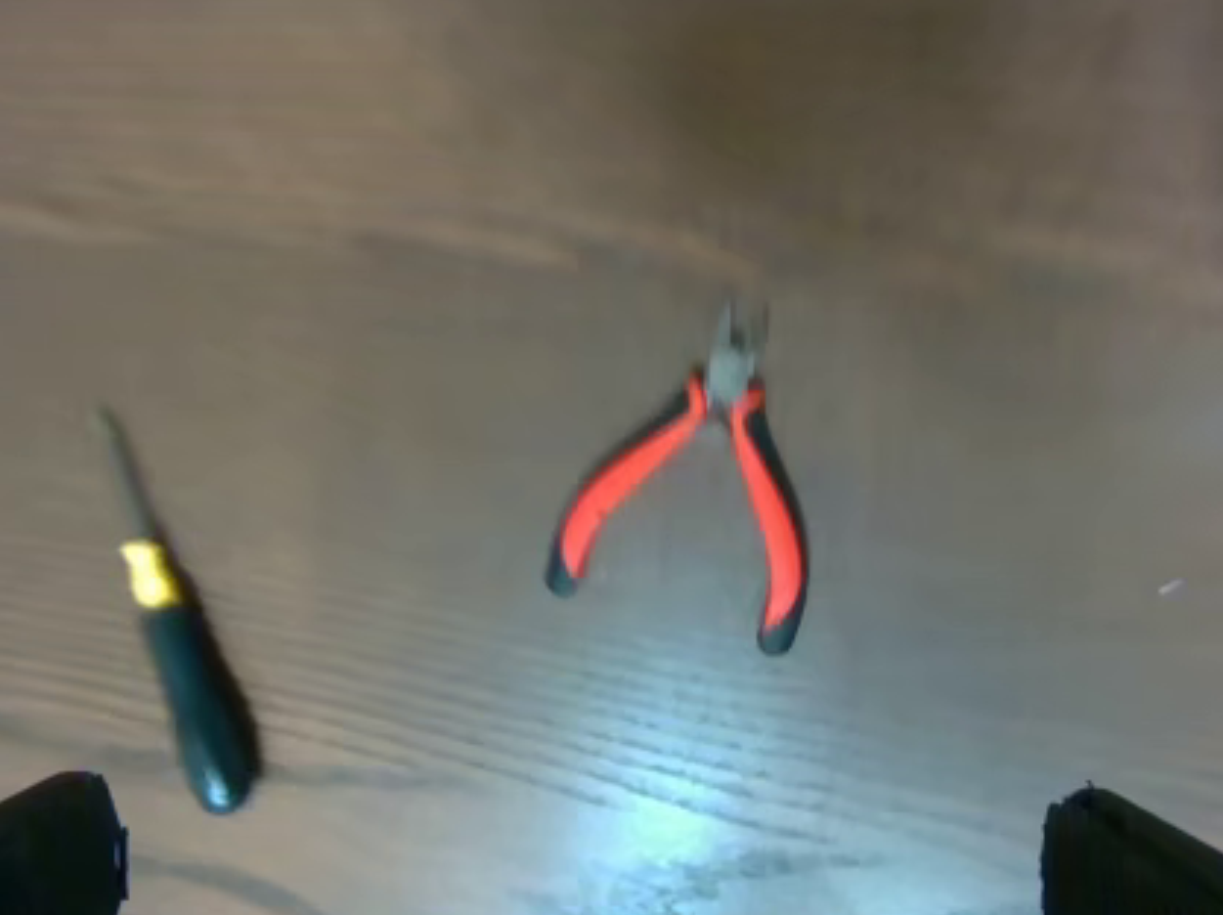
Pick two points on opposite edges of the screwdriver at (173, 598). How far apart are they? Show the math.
Actual size: about 14.3 cm
Opposite edges: (124, 429), (235, 806)
Apparent size = sqrt((235 - 124)^2 + (806 - 429)^2) = 393 px
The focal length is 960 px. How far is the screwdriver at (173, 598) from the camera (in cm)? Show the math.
Depth = focal length * actual size / apparent size = 960 * 14.3 / 393 = 34.9 cm
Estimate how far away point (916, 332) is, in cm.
29.4
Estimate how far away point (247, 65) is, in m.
0.33
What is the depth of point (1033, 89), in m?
0.28
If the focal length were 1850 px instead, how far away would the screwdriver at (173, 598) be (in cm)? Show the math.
Depth = focal length * actual size / apparent size = 1850 * 14.3 / 393 = 67.3 cm
